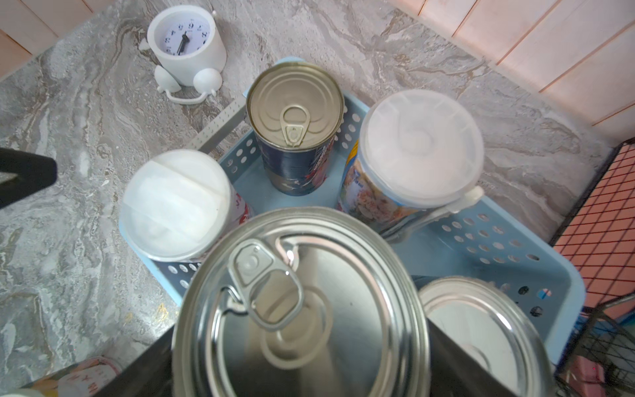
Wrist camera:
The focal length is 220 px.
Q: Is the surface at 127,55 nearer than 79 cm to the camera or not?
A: Yep
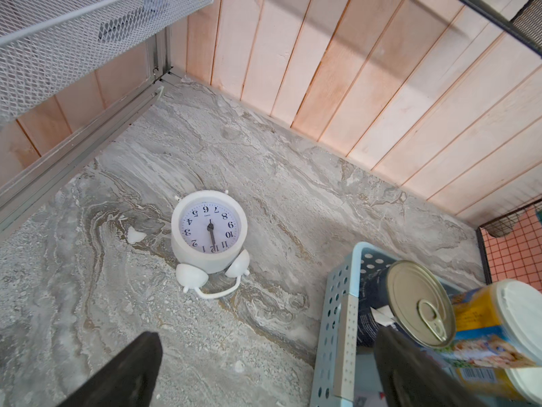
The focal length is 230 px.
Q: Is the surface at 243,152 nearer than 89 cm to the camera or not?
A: Yep
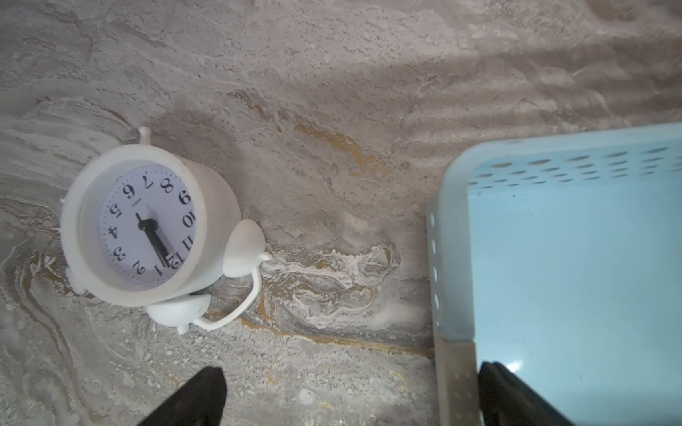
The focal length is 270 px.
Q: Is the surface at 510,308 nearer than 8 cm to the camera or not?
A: Nope
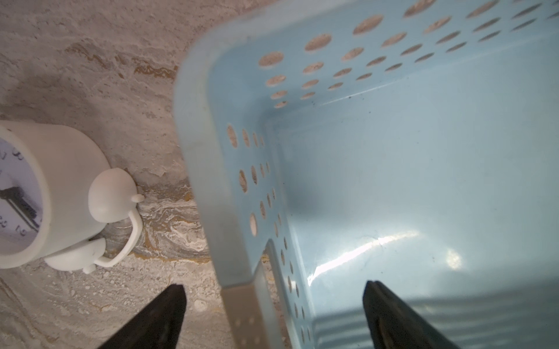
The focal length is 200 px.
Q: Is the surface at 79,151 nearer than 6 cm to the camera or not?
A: Nope
